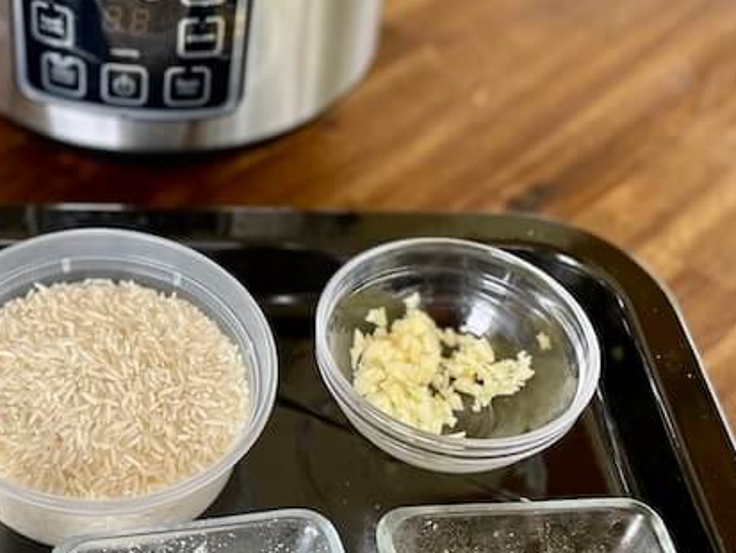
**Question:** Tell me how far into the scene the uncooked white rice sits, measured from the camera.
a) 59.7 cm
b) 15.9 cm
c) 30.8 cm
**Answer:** a

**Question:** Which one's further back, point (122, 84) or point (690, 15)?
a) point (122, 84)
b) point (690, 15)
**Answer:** b

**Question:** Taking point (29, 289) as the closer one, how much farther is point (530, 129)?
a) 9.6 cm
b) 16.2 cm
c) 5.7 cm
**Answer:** a

